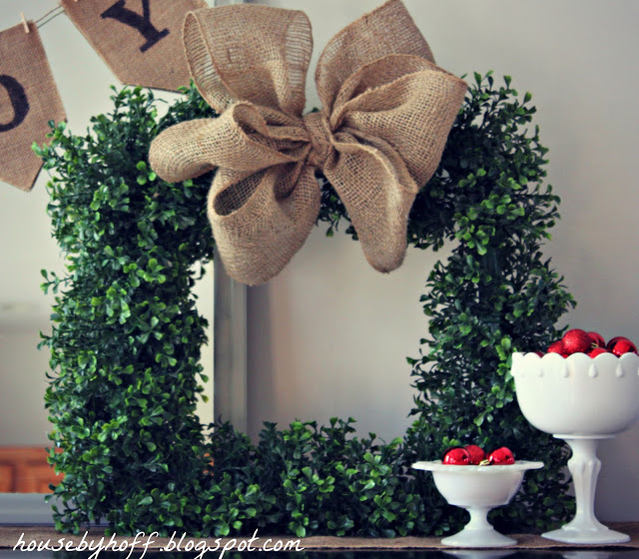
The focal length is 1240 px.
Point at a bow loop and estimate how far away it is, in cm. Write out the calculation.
Position in the image: (250, 56)
Edge pixels: (184, 40), (308, 69)
Size in the image = sqrt((308 - 184)**2 + (69 - 40)**2) = 127 px
Physical size ~ 11.7 cm
Distance = focal length * physical size / size in the image = 1240 * 11.7 / 127 = 114.2 cm
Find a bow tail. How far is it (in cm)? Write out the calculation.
Position in the image: (373, 196)
Edge pixels: (352, 135), (396, 267)
Size in the image = sqrt((396 - 352)**2 + (267 - 135)**2) = 139 px
Physical size ~ 12.8 cm
Distance = focal length * physical size / size in the image = 1240 * 12.8 / 139 = 114.2 cm
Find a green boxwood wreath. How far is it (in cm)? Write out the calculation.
Position in the image: (306, 460)
Edge pixels: (50, 360), (573, 304)
Size in the image = sqrt((573 - 50)**2 + (360 - 304)**2) = 526 px
Physical size ~ 49.1 cm
Distance = focal length * physical size / size in the image = 1240 * 49.1 / 526 = 115.7 cm
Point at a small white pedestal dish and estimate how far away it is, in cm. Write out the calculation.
Position in the image: (477, 497)
Edge pixels: (466, 466), (497, 546)
Size in the image = sqrt((497 - 466)**2 + (546 - 466)**2) = 86 px
Physical size ~ 7.4 cm
Distance = focal length * physical size / size in the image = 1240 * 7.4 / 86 = 106.7 cm
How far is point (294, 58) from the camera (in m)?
1.145
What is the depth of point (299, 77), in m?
1.148
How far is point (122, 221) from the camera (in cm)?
116.3
